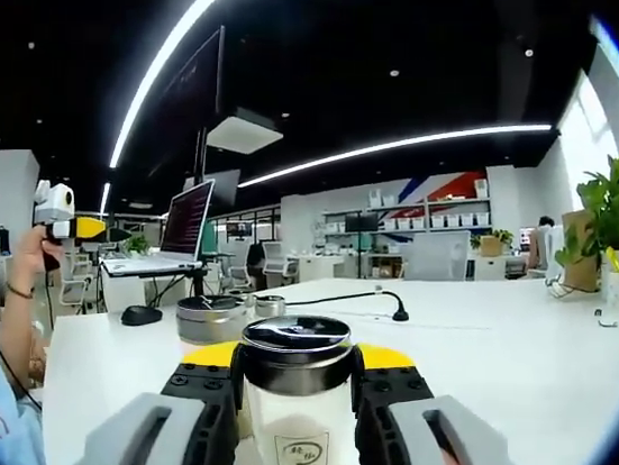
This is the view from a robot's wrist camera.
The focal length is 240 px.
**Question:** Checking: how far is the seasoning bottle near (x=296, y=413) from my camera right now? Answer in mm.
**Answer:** 83 mm

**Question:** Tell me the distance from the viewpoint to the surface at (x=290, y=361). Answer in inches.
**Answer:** 3.1 in

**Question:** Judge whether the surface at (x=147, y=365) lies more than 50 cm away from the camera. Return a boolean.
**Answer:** false

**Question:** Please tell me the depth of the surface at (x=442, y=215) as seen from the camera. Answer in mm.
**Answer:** 4375 mm

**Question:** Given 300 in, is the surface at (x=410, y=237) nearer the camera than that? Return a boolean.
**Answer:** true

